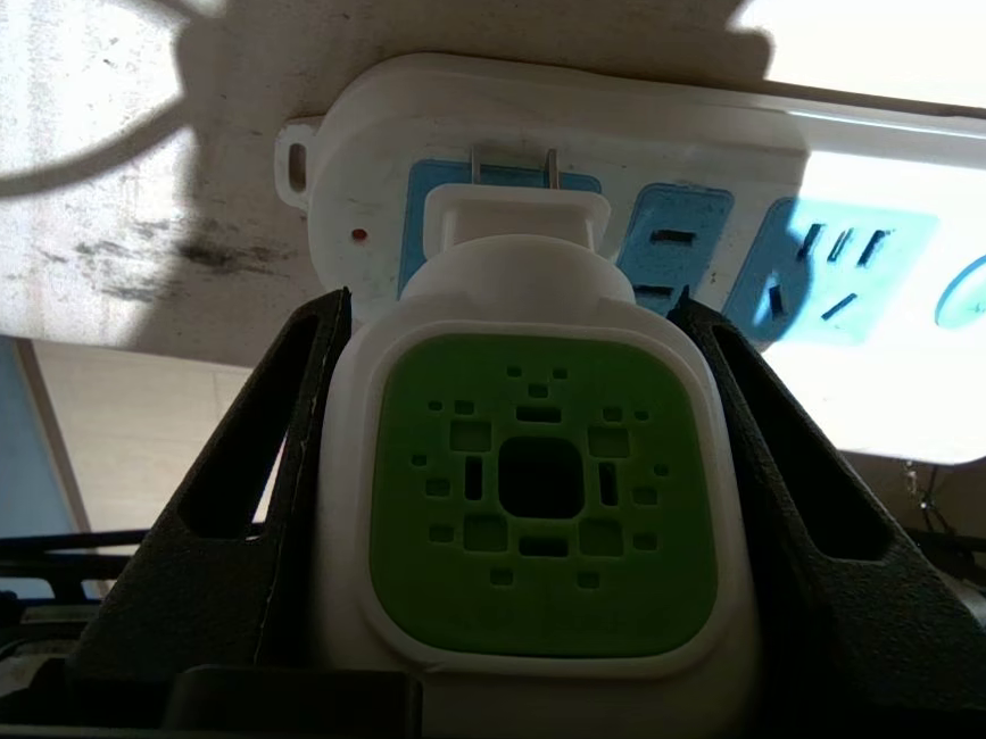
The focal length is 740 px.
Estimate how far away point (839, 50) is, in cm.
15.0
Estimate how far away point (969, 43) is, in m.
0.15
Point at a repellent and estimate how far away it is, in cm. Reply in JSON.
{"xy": [540, 495], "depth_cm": 8.6}
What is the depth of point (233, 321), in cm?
20.2
